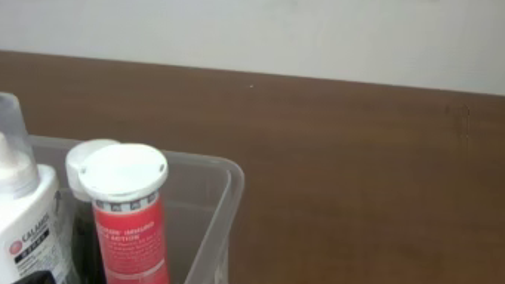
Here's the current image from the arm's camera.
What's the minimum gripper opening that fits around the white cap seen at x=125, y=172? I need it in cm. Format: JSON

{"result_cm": 3.3}

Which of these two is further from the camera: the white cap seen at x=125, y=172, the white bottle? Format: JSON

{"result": "white bottle"}

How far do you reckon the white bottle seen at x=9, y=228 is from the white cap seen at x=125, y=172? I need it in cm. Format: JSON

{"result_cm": 8.2}

